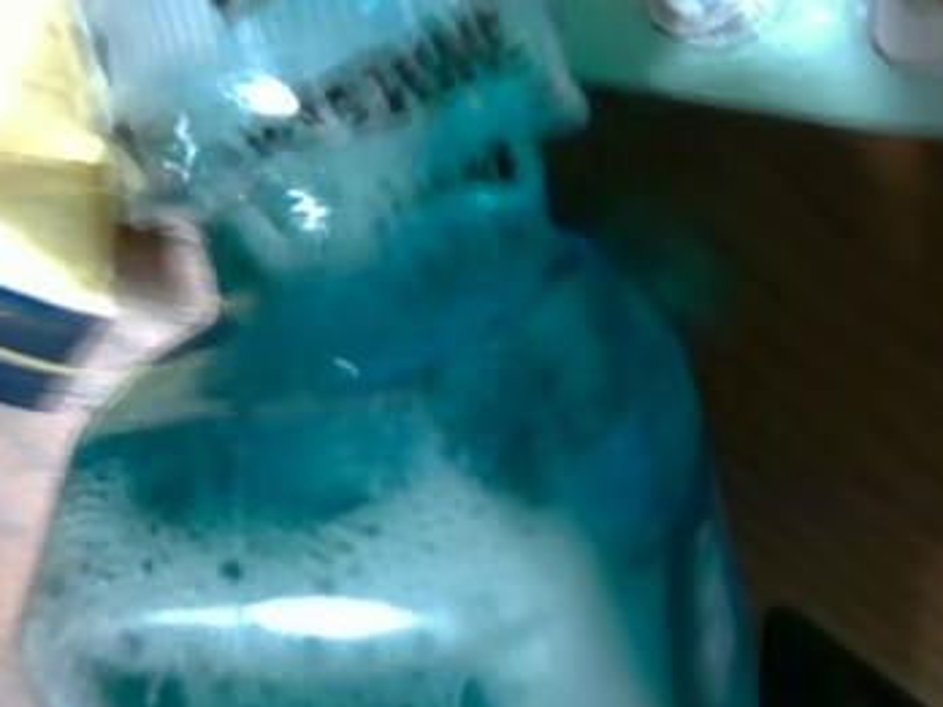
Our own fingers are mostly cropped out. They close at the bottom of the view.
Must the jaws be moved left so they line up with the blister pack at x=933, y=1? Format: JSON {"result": false}
